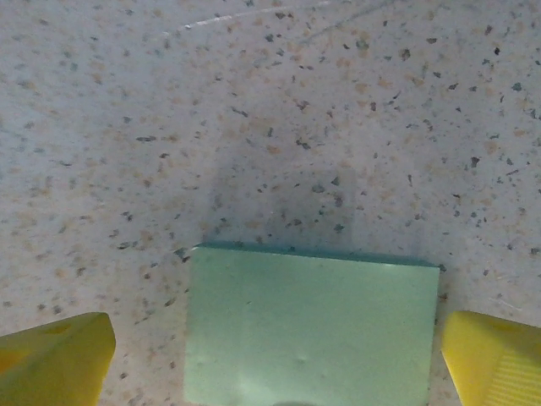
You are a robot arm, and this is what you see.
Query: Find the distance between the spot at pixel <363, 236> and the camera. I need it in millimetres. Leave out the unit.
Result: 110
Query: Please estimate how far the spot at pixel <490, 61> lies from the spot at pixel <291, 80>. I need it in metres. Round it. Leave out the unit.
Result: 0.06
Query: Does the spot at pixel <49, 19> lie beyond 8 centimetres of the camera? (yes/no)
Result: yes
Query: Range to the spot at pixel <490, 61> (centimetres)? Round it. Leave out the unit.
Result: 10
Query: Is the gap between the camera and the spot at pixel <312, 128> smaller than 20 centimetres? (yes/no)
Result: yes
